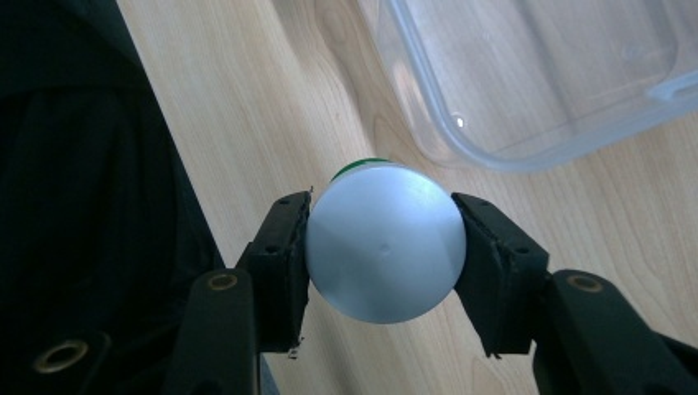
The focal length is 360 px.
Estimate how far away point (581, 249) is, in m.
0.234
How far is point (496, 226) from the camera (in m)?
0.082
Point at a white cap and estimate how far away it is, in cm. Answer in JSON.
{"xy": [386, 227], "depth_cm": 8.4}
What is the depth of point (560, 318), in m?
0.062
